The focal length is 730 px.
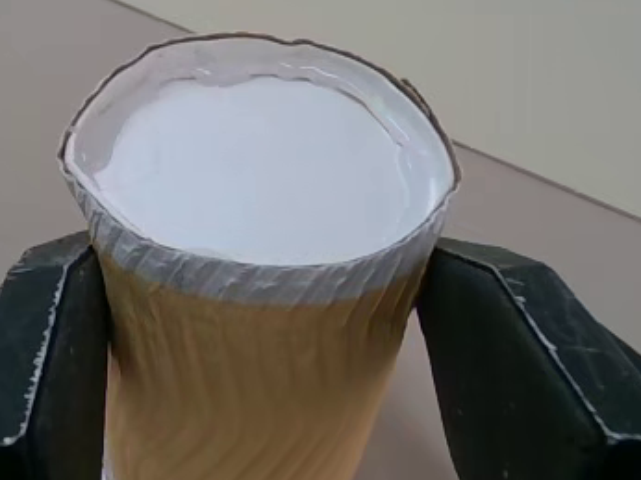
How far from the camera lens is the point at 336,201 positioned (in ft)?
0.298

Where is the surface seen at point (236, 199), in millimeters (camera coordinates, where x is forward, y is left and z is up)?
(88, 10, 5)

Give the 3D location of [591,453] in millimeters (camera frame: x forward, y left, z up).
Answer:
(65, -22, -18)

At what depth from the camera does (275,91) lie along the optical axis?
0.108 m

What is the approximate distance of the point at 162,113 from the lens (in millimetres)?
99

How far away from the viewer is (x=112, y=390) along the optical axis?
0.326 ft

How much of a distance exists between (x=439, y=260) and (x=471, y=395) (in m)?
0.020

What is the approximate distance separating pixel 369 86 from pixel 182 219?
0.042m

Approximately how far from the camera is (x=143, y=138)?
0.310 ft

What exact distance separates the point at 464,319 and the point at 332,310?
1.7 centimetres

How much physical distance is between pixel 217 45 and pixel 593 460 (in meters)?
0.076

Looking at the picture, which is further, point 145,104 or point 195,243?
point 145,104

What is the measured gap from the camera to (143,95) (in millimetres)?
101

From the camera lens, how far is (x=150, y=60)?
0.342 feet

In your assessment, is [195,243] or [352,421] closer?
[195,243]

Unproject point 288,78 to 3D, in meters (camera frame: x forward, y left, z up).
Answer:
(0.111, 0.005, 0.024)

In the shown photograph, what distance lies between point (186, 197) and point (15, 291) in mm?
22

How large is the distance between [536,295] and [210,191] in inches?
1.49

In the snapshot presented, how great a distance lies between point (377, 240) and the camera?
0.281 ft

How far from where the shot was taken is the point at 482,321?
85 millimetres
